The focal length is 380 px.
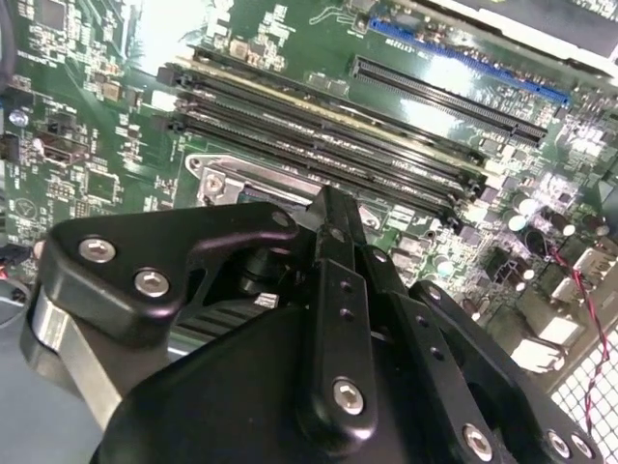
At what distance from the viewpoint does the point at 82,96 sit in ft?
0.60

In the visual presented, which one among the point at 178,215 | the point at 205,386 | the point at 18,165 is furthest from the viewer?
the point at 18,165

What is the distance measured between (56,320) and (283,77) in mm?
138

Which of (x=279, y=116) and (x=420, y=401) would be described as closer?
(x=420, y=401)

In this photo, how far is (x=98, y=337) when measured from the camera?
0.220 ft

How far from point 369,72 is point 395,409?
136 millimetres

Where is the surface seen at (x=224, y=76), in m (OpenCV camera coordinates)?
(-0.037, -0.069, 0.171)

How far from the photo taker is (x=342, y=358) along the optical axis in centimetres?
7.0

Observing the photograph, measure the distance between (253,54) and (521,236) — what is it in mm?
163

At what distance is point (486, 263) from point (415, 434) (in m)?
0.16

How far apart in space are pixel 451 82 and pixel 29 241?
0.24m

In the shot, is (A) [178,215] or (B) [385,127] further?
(B) [385,127]

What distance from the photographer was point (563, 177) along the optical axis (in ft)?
0.61

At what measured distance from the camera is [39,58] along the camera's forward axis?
175 mm

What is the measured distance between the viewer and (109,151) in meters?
0.19

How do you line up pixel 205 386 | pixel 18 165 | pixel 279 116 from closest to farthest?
pixel 205 386
pixel 279 116
pixel 18 165

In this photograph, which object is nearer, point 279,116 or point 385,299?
point 385,299

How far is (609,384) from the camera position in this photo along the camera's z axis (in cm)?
17.1

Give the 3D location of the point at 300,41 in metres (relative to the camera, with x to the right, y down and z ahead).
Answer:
(-0.003, -0.082, 0.166)

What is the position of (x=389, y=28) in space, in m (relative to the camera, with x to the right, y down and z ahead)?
(0.035, -0.085, 0.160)

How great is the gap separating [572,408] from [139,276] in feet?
0.70

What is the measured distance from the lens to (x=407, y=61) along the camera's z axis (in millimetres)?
167

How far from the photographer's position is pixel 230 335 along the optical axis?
2.93 inches
